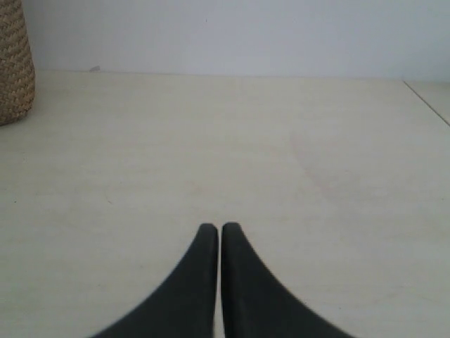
planar TCP move to the wicker basket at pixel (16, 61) - left 26 cm, up 3 cm
